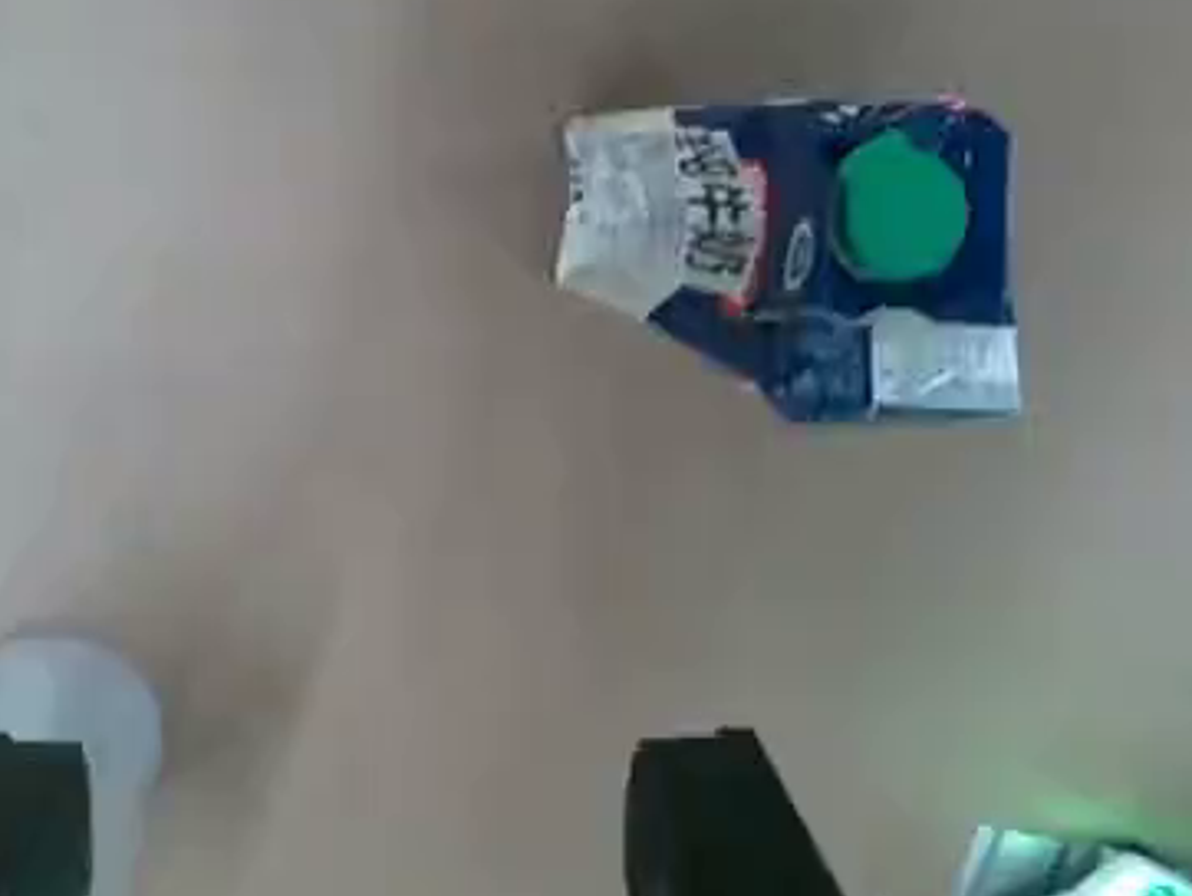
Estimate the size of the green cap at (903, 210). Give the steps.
Physical size ≈ 3.5 cm
Edges: (897, 280), (910, 139)
Size in pixels = √((910 - 897)² + (280 - 139)²) = 142 px
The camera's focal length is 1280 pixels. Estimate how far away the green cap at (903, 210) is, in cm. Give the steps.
Depth = focal length × physical size / size in pixels = 1280 × 3.5 / 142 = 31.5 cm
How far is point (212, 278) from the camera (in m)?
0.478
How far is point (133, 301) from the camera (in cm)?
47.6
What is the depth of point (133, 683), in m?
0.500
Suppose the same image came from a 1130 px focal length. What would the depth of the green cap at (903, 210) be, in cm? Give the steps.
Depth = focal length × physical size / size in pixels = 1130 × 3.5 / 142 = 27.9 cm
